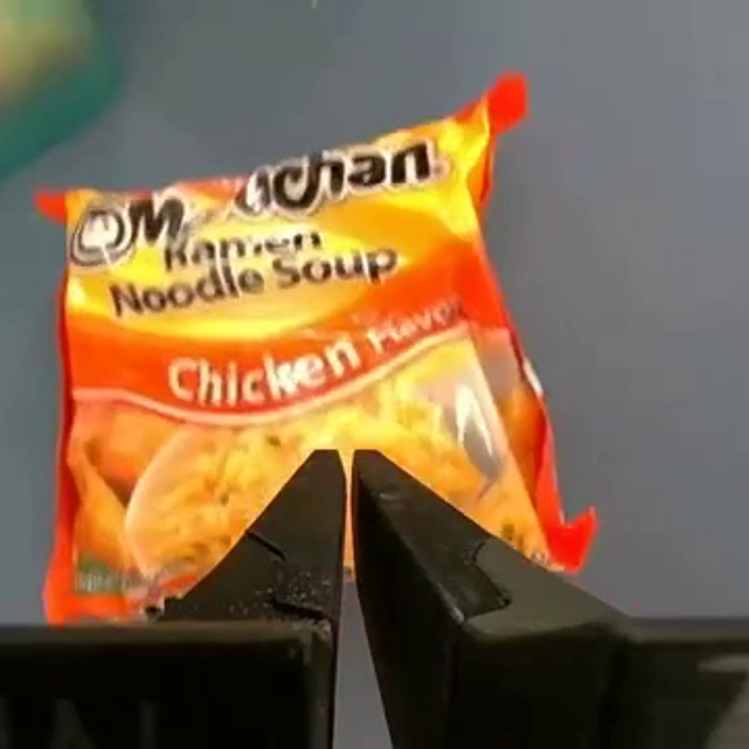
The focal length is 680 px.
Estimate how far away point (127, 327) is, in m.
0.163
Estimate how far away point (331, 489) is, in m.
0.088
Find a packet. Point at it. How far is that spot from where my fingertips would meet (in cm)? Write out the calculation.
Where the fingertips would meet: at (356, 486), depth ≈ 10.9 cm
Packet: at (286, 321), depth ≈ 15.4 cm
Forward = object depth - fingertip depth = 15.4 - 10.9 = 4.5 cm
Right of the fingertips ≈ -1.2 cm
Down from the fingertips ≈ -3.0 cm
Total distance = √(forward² + right² + down²) = √(4.5² + (-1.2)² + (-3.0)²) = 5.5 cm
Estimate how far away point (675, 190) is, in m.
0.174
